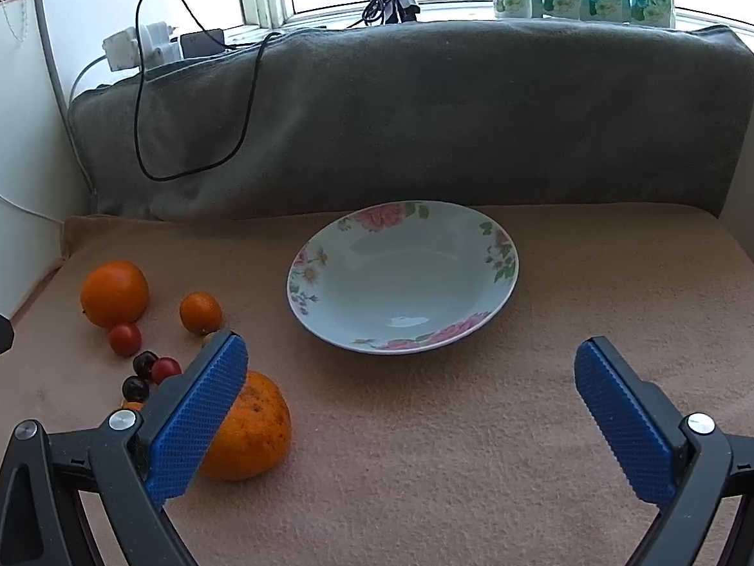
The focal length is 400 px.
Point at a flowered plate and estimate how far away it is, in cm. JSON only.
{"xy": [396, 278], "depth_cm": 33.0}
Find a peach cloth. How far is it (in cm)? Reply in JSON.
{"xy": [450, 502], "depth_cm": 17.2}
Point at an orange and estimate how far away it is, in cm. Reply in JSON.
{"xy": [253, 438], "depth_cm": 17.6}
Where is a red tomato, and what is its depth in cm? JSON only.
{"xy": [124, 336], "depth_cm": 27.5}
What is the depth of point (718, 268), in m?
0.280
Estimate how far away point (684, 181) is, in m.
0.339
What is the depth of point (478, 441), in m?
0.203
